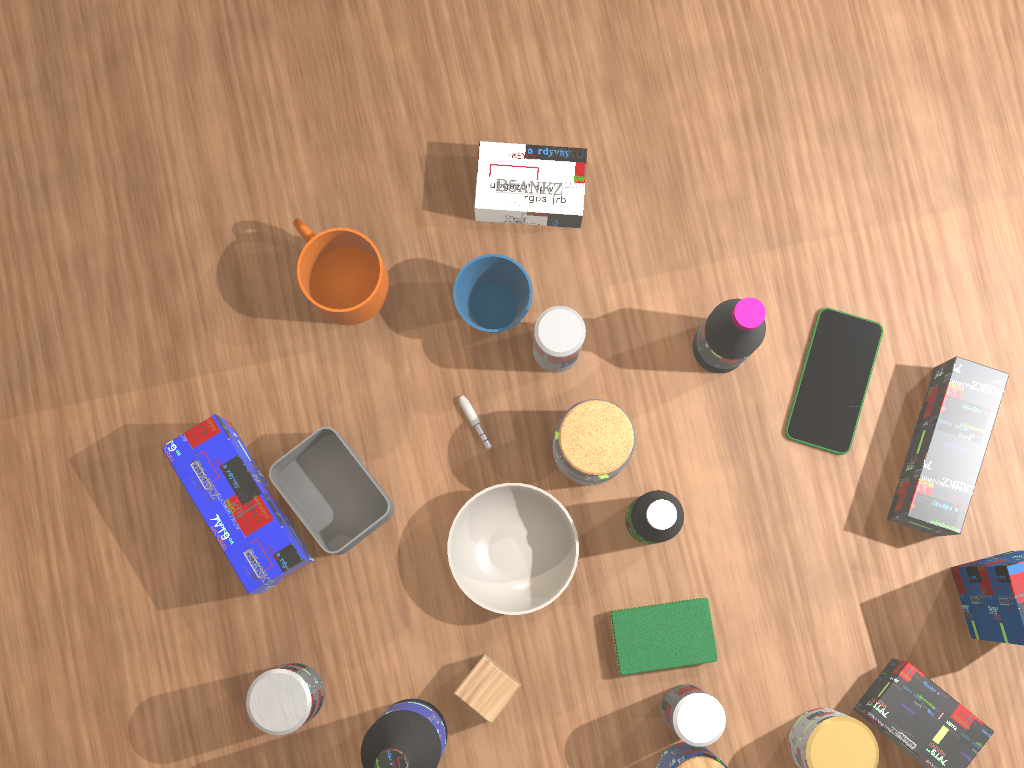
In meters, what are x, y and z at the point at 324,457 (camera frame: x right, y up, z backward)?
(-0.206, -0.081, -1.754)

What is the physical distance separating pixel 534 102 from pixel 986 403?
595mm

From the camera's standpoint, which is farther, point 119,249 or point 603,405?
point 119,249

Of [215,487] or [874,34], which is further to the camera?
[874,34]

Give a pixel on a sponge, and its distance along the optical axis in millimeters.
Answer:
[663,636], 1708 millimeters

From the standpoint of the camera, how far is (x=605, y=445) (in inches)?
64.01

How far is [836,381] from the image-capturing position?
1758mm

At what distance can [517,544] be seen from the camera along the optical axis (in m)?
1.74

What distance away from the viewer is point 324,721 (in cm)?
172.2

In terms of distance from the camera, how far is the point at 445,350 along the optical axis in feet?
5.81

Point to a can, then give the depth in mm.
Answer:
(693, 715), 1591 mm

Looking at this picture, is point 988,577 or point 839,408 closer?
point 988,577

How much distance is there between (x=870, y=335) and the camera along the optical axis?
1.76m

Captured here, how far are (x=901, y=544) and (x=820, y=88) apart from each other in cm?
51.9

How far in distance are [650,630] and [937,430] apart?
1.208 feet

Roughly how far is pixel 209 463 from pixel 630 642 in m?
0.48

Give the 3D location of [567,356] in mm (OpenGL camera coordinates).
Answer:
(57, 28, -1645)

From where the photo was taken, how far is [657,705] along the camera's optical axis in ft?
5.66

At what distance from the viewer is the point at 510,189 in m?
1.73
